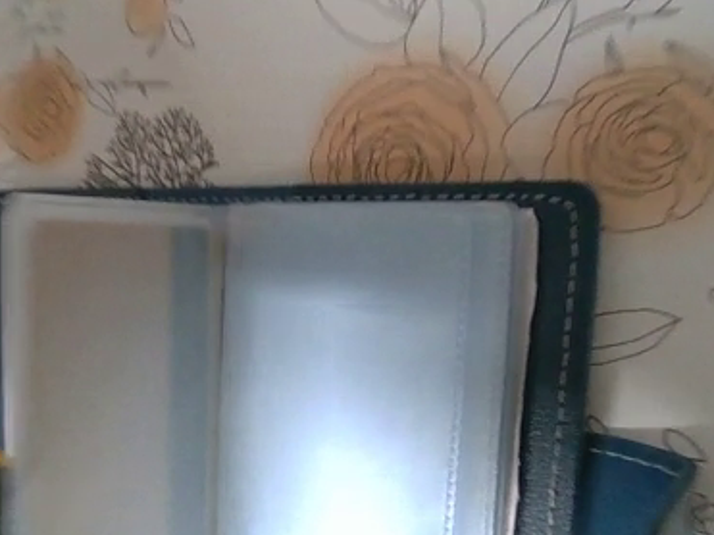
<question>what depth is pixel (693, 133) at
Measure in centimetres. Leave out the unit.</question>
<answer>12.4</answer>
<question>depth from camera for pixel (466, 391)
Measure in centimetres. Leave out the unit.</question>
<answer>13.8</answer>
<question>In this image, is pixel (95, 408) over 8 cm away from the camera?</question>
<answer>yes</answer>
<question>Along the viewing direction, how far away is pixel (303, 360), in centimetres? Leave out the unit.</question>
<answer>15.0</answer>
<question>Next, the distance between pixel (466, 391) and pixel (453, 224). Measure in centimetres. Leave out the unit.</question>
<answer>3.0</answer>
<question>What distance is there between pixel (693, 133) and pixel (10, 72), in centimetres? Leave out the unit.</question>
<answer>17.0</answer>
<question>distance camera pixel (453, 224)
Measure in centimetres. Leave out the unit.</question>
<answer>13.9</answer>
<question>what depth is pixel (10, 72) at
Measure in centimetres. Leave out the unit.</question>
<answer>20.2</answer>
